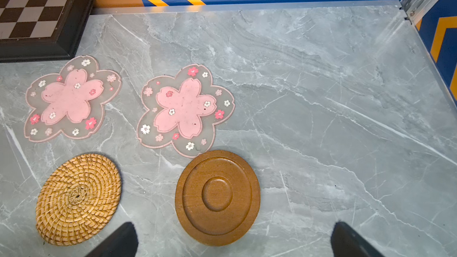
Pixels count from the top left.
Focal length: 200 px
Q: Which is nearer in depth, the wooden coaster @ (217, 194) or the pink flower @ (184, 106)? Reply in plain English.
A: In the comparison between the wooden coaster @ (217, 194) and the pink flower @ (184, 106), the closer to the camera is the wooden coaster.
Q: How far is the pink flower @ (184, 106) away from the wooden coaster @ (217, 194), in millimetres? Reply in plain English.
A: Going straight from the pink flower @ (184, 106) to the wooden coaster @ (217, 194) covers 138 mm.
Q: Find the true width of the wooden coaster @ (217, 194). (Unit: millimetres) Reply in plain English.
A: The wooden coaster @ (217, 194) has a width of 108 mm.
